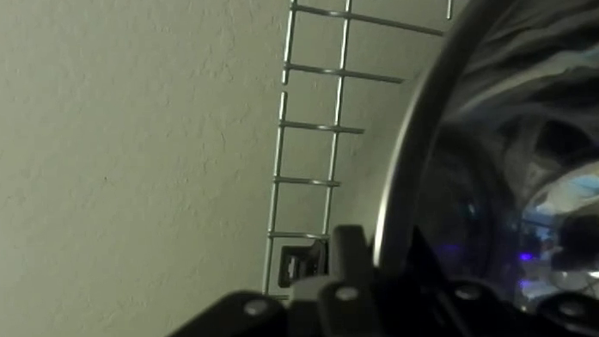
Of point (46, 284) and point (381, 146), the camera is farther from point (46, 284).
Out of the wall at (12, 160) and point (510, 91), the one further from the camera is the wall at (12, 160).
Point (534, 183) has a depth from the camera of 237 millimetres.
